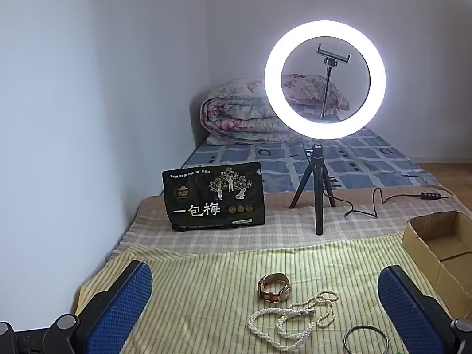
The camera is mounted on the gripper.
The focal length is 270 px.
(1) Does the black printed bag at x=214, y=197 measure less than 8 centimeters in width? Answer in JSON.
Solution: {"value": false}
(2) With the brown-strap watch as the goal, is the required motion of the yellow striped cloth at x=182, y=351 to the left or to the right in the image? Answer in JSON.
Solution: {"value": "right"}
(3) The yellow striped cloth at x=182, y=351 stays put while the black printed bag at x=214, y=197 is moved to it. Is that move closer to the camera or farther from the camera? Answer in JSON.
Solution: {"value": "closer"}
